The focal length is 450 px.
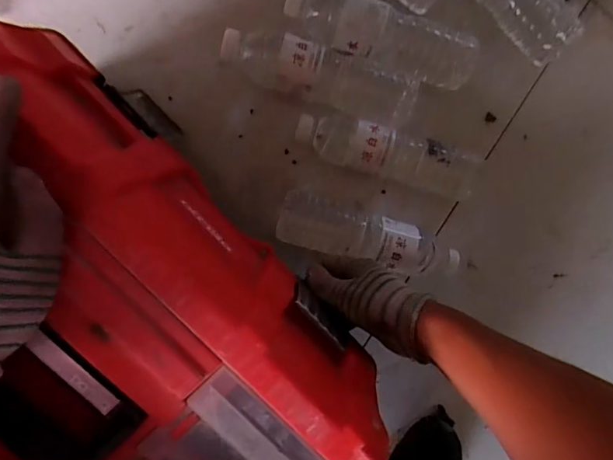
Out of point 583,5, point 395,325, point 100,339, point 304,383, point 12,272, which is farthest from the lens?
point 583,5

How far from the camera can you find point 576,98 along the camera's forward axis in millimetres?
561

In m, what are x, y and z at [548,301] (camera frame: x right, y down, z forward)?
(0.327, 0.097, 0.603)

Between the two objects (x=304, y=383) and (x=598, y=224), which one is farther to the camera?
(x=598, y=224)

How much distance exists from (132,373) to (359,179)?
1.165 feet

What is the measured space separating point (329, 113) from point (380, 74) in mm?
71

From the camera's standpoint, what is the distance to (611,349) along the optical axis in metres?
0.61

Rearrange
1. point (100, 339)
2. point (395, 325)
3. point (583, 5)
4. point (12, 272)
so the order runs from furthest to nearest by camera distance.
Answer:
1. point (583, 5)
2. point (395, 325)
3. point (100, 339)
4. point (12, 272)

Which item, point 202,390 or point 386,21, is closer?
point 202,390

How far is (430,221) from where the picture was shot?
56.6 centimetres

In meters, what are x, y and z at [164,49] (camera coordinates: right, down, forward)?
(-0.161, -0.204, 0.508)

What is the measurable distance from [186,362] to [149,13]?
40.0 cm

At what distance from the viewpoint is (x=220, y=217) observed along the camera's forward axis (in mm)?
412

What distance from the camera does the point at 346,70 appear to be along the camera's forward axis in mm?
505

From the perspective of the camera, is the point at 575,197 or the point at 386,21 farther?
the point at 575,197

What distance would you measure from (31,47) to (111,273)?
0.18 metres

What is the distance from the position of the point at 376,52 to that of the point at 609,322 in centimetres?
48.1

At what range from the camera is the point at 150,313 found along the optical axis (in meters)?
0.30

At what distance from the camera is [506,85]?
0.56 meters

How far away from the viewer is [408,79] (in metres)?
0.51

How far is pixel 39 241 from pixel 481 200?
0.48 meters

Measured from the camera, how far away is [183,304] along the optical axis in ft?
0.98

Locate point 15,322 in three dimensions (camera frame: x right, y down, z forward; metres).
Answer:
(-0.169, 0.053, 0.259)
